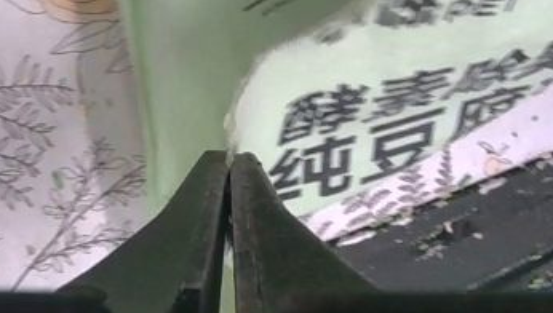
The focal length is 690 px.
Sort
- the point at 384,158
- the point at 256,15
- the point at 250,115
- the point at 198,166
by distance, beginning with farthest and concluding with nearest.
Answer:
the point at 384,158
the point at 256,15
the point at 250,115
the point at 198,166

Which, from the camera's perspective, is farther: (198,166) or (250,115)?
(250,115)

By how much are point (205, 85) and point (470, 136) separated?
13.6cm

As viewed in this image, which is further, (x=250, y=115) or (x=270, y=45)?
(x=270, y=45)

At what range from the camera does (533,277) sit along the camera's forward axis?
1.048 ft

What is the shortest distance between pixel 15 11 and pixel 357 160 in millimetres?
104

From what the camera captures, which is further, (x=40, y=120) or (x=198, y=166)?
(x=40, y=120)

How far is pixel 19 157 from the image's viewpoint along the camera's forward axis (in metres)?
0.190

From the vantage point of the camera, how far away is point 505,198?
0.300 metres

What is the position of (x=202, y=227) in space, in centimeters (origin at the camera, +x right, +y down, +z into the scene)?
(-1.1, 1.0, 10.2)

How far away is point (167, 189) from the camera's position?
0.638ft

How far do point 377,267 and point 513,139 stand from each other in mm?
83

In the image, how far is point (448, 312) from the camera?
0.035m

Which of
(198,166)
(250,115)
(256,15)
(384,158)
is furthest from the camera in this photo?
(384,158)

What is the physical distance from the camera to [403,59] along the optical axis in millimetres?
174

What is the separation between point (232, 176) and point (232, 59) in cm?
6.5

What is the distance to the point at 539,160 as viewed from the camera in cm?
30.8

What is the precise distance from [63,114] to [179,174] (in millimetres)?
38

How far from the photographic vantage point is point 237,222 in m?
0.107

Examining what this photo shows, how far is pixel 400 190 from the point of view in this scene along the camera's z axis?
26.8 centimetres

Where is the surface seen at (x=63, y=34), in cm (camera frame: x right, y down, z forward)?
(-6.0, -3.4, 18.8)

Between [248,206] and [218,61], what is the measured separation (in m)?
0.081

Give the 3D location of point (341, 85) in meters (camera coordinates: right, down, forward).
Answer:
(0.016, -0.018, 0.170)
